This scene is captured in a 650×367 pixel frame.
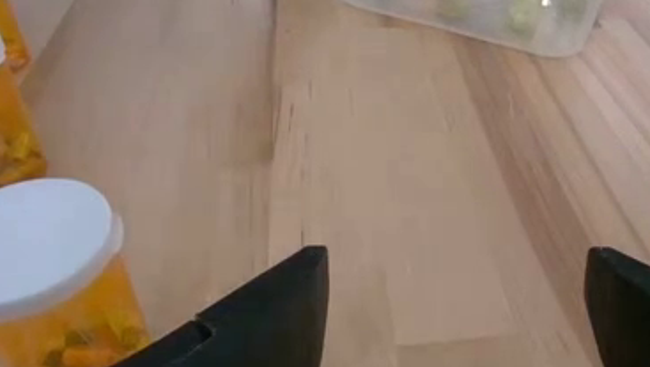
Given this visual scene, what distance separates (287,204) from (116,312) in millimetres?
103

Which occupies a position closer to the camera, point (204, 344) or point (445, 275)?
point (204, 344)

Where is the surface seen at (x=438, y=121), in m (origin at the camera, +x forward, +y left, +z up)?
(0.317, -0.064, 0.035)

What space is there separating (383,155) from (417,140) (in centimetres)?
2.2

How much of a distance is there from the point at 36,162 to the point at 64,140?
0.083 feet

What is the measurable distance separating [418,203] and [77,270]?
155mm

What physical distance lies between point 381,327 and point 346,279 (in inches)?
1.05

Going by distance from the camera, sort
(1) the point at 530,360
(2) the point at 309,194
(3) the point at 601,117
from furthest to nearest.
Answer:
(3) the point at 601,117 > (2) the point at 309,194 > (1) the point at 530,360

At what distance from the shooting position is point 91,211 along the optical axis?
0.581 feet

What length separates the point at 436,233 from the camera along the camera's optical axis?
256 millimetres

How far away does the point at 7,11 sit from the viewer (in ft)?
1.148

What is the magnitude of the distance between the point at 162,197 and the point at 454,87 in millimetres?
178

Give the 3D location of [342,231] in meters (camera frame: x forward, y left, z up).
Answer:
(0.259, -0.009, -0.021)

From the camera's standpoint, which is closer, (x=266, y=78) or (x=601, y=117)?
(x=601, y=117)

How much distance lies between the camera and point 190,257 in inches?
9.92

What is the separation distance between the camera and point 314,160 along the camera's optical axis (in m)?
0.295

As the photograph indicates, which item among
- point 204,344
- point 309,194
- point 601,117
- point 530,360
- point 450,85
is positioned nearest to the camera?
point 204,344

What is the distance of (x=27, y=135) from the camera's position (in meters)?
0.283

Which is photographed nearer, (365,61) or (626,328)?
(626,328)

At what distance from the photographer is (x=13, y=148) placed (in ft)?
0.911

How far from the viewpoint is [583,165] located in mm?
286

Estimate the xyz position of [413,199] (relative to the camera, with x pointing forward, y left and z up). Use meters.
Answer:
(0.272, -0.043, -0.008)

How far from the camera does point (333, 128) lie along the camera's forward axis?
31.5 centimetres
